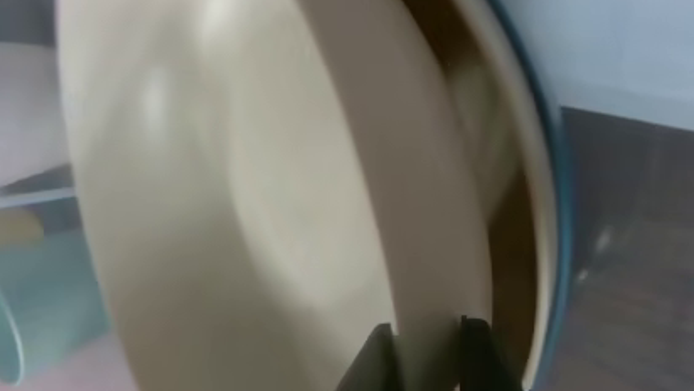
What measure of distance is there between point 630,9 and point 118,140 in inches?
6.75

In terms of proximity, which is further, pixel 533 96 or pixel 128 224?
pixel 128 224

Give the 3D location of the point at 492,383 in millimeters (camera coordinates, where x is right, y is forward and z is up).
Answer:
(19, 72, -24)

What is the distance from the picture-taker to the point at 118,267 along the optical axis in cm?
20.0

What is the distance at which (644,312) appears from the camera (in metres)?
0.169

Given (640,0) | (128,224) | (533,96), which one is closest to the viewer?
(640,0)

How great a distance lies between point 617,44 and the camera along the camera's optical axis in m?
0.152

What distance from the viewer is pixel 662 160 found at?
0.503ft

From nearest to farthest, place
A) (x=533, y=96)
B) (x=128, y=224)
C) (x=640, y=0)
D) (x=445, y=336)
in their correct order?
(x=445, y=336) → (x=640, y=0) → (x=533, y=96) → (x=128, y=224)

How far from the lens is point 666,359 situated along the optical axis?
169 millimetres

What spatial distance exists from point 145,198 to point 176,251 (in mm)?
21

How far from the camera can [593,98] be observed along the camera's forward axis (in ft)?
0.529

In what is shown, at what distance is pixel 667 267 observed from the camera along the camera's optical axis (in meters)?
0.161

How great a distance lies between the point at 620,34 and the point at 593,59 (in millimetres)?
11

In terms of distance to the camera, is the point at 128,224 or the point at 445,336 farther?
the point at 128,224

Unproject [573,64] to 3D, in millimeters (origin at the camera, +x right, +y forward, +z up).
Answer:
(71, 162, 41)

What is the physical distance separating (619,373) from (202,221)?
152 mm

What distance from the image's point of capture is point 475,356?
7.9cm

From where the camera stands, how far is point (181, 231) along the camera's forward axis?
0.655 ft

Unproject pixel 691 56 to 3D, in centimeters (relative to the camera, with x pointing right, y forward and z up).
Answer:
(9.7, 14.0, 3.9)

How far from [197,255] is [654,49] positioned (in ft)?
0.531

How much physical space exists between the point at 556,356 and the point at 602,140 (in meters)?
0.082
